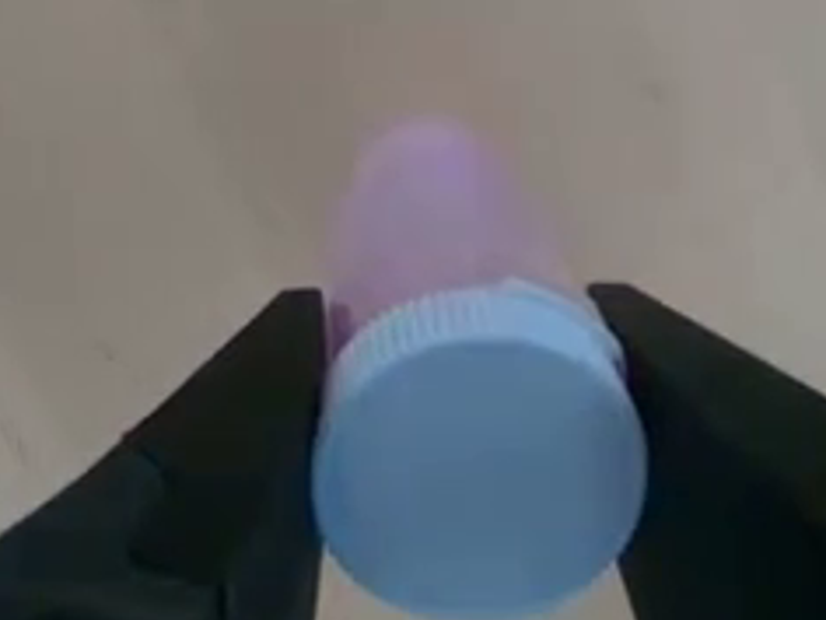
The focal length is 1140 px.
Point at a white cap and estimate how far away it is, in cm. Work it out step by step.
Location: (481, 450)
Opposite edges: (448, 292), (505, 619)
Span in pixels = √((505 − 448)² + (619 − 292)²) = 332 px
Actual span ≈ 2.6 cm
Depth = focal length × actual span ÷ span in pixels = 1140 × 2.6 ÷ 332 = 8.9 cm
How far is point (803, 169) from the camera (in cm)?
18.9
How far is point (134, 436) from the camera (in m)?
0.073
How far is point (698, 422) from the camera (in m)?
0.077
